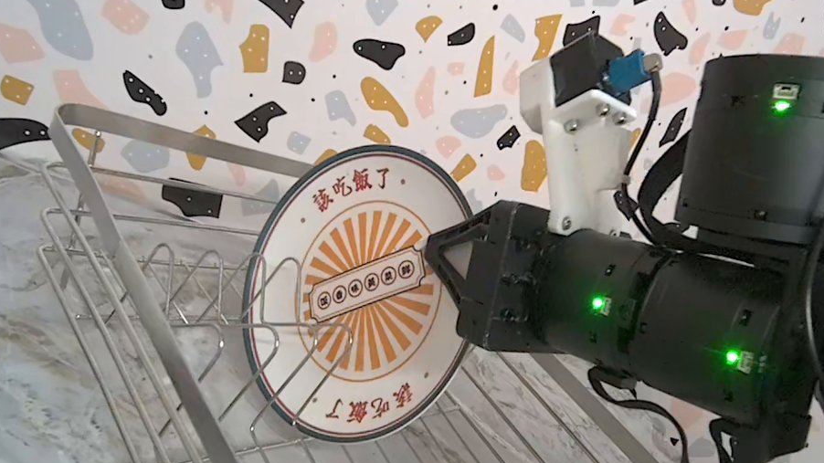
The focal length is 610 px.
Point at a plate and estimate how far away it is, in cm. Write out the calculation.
Pixel: (355, 345)
Opposite edges: (351, 440), (361, 147)
Apparent span = sqrt((361 - 351)^2 + (440 - 147)^2) = 293 px
Real span ≈ 18.1 cm
Distance = focal length * real span / apparent span = 610 * 18.1 / 293 = 37.7 cm
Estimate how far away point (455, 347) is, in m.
0.394
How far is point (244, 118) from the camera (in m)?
0.575
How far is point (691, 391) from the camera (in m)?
0.234
